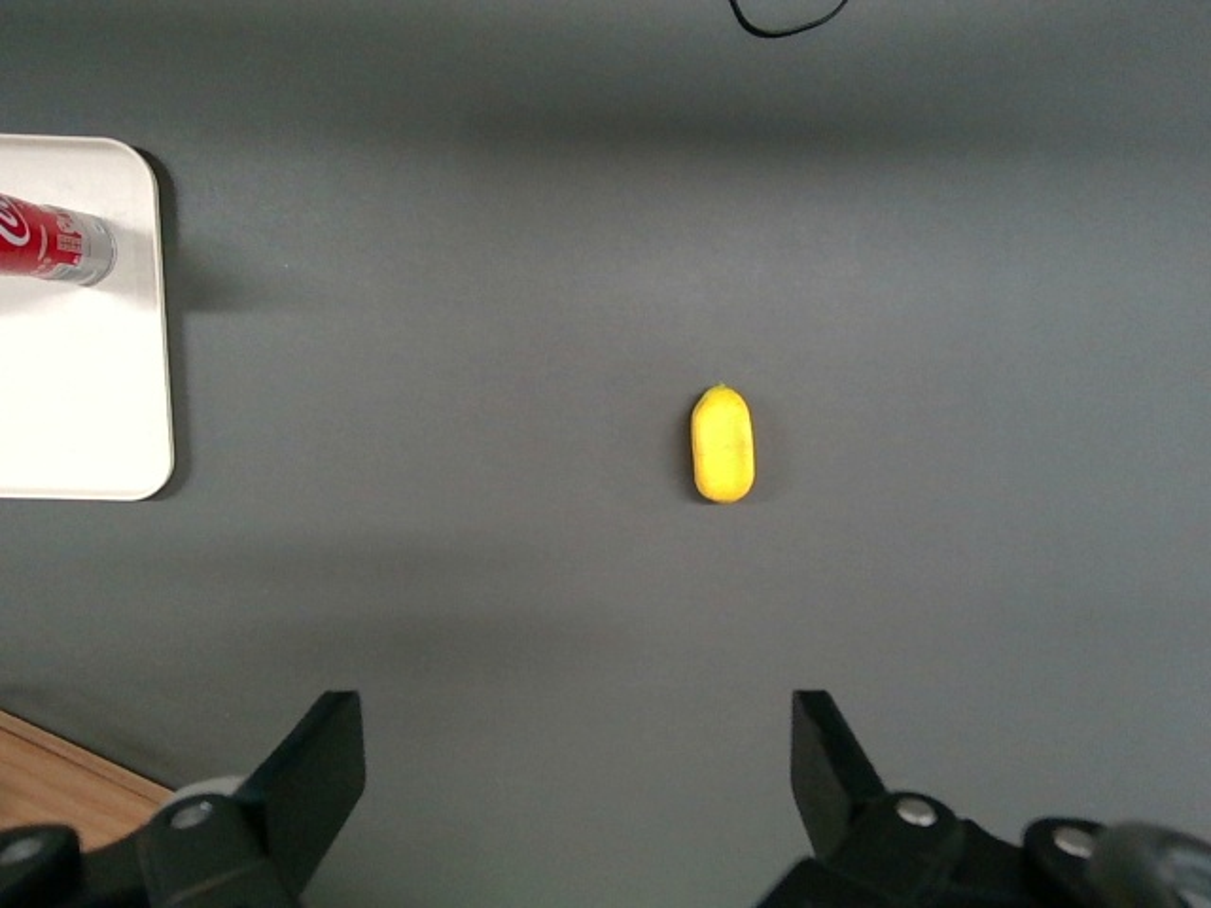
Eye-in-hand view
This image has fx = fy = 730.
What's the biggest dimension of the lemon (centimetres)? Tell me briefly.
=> Probably 8.8cm.
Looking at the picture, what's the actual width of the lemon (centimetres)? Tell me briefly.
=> 4.7cm, roughly.
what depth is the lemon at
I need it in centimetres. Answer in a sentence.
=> I'd estimate 53.1cm.
